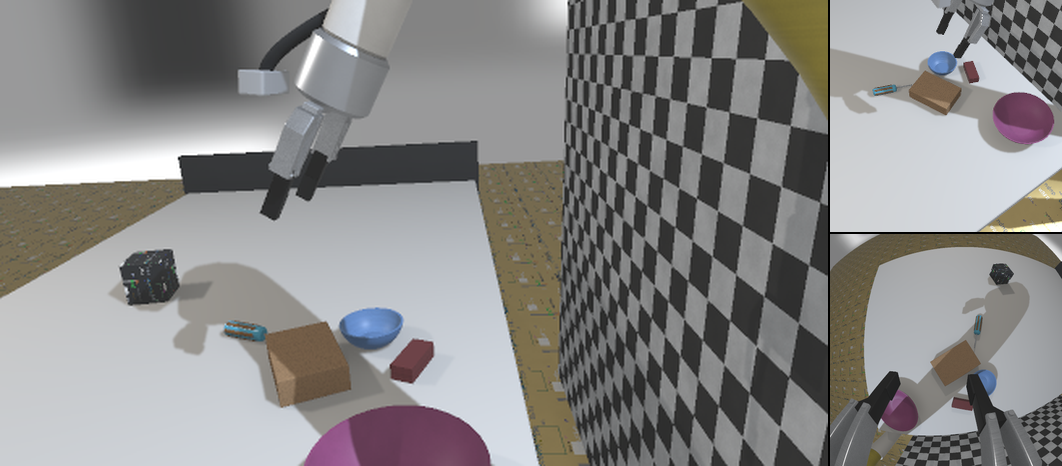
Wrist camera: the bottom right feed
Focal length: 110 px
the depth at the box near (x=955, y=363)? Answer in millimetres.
The depth is 293 millimetres.
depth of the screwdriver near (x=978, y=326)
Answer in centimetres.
Close to 31.5 centimetres.
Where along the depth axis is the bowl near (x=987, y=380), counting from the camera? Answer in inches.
The depth is 12.2 inches.
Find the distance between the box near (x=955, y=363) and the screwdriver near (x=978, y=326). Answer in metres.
Somewhere around 0.132 metres.
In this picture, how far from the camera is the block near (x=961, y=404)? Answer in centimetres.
It's 28.9 centimetres away.
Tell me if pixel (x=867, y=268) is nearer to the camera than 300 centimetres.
Yes
